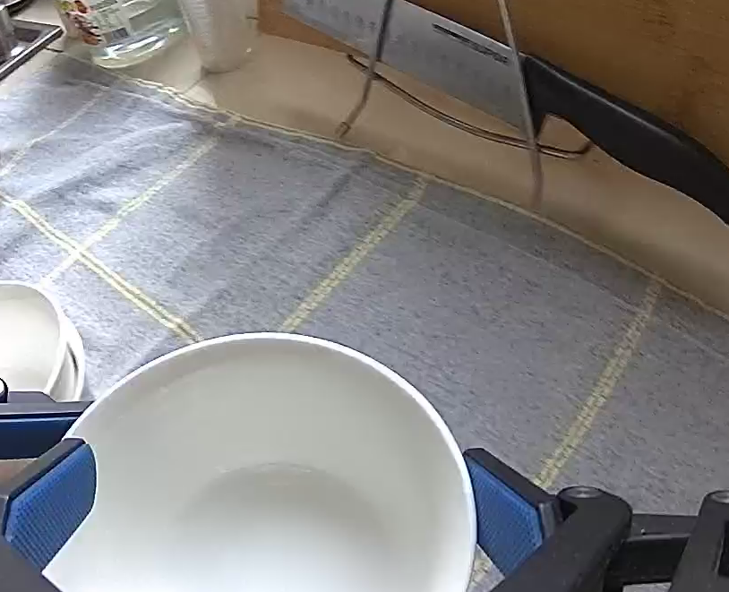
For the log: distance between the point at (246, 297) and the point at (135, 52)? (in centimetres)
Roughly 30.8 cm in a straight line.
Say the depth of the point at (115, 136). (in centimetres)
45.1 cm from the camera.
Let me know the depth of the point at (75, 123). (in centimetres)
Estimated at 47.9 cm.
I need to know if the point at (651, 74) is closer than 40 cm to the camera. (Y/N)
Y
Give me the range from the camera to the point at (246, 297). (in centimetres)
34.3 cm, roughly.
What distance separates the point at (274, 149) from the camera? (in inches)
Approximately 16.4 in.
